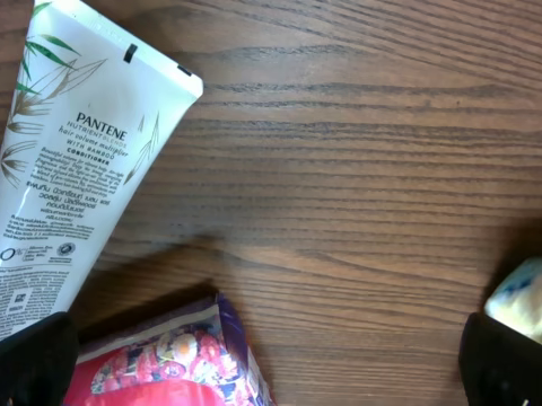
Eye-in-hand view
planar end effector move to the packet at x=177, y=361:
Left: 40 millimeters, down: 76 millimeters
